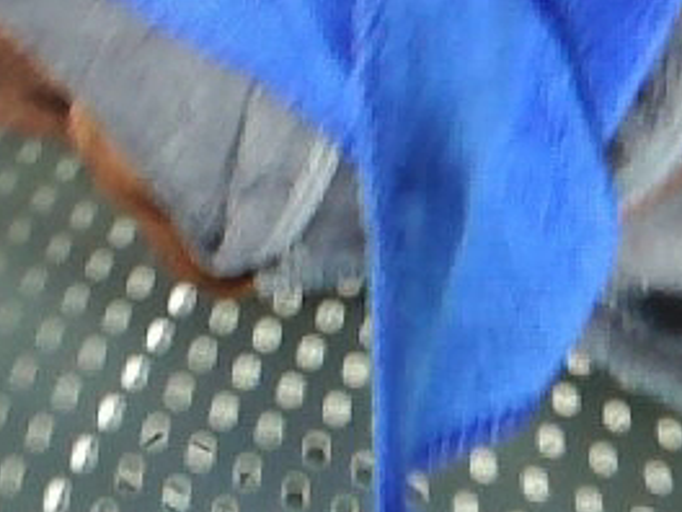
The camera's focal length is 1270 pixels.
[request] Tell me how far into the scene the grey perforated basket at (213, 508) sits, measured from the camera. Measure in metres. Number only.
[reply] 0.254
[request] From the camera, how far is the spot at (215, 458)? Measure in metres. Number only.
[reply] 0.260
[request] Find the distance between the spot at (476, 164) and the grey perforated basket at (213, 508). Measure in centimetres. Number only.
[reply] 10.7
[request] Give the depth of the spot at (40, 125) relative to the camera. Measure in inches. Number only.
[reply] 11.9
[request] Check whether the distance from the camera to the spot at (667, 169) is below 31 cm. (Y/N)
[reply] Y.
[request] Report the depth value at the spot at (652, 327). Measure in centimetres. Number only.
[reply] 24.4
